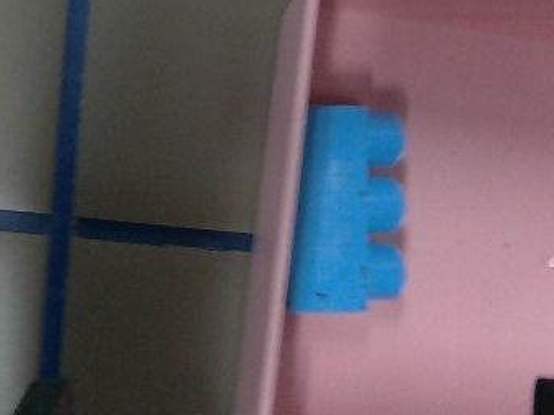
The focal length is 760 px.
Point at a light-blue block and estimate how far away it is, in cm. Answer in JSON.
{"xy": [344, 270], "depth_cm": 34.6}
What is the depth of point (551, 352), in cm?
39.9
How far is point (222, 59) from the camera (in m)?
0.373
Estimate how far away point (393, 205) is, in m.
0.355
